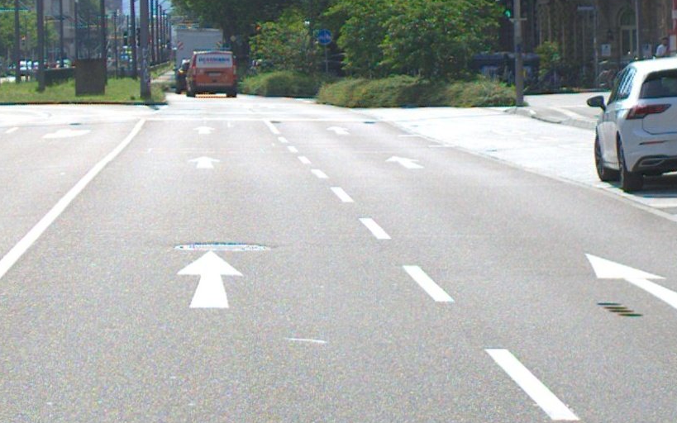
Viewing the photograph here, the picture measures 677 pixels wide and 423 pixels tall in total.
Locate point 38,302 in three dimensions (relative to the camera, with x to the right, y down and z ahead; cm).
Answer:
(-194, 59, 1827)

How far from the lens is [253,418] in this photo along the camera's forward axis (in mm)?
12653

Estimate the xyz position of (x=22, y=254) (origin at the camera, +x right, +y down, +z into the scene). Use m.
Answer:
(-2.55, 0.35, 22.81)

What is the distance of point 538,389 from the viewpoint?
1398cm

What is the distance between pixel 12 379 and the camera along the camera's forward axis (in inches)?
552

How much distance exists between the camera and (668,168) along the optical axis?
32.1 metres

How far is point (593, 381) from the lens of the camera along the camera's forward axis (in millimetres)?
14250

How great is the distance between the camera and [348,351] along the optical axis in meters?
15.8

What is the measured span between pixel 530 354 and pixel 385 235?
9.79 m

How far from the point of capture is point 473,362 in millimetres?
15141

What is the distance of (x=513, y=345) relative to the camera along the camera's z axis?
15.9 metres

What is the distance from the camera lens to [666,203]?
30418mm

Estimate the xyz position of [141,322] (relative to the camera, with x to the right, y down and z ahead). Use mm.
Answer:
(-1190, 669, 17132)
